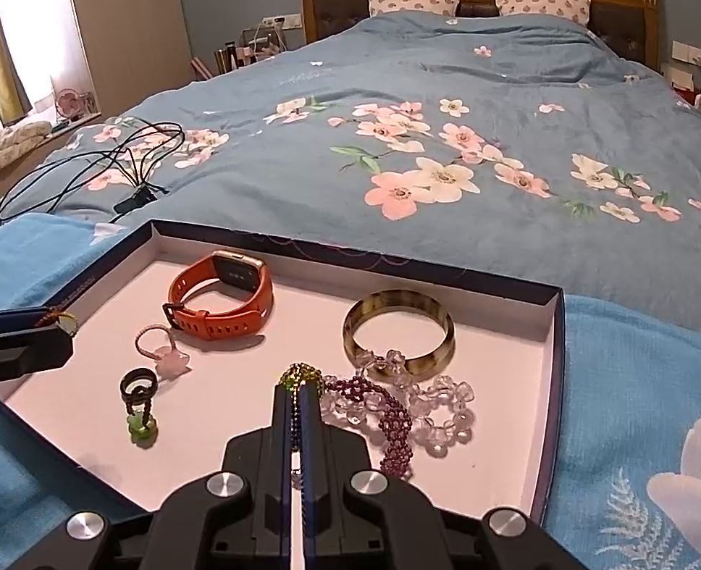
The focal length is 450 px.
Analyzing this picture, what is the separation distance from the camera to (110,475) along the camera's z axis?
0.18 metres

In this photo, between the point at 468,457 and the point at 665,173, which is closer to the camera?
the point at 468,457

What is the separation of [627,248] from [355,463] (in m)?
0.47

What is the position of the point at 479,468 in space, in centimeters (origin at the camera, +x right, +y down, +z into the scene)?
(5.9, 8.0, 18.0)

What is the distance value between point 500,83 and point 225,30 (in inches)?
80.29

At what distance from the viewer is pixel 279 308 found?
0.27 meters

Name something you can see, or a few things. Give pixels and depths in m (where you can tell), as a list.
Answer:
- green charm [138,403]: 0.214 m
- green-gold bead chain [302,374]

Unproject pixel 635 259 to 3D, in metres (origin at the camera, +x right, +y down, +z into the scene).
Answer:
(0.317, -0.028, 0.418)

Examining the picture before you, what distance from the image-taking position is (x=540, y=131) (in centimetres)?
78.0

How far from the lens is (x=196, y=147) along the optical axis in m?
0.86

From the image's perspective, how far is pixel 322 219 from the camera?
48.2 centimetres

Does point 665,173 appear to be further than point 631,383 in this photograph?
Yes

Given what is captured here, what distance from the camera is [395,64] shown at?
1077mm

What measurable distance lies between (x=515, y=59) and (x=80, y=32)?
2.13 m

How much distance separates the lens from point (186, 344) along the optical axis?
0.25 meters

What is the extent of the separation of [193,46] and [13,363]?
3.03 metres

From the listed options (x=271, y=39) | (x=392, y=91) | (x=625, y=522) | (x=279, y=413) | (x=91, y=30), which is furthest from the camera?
(x=271, y=39)

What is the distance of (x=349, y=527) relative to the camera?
0.234 feet
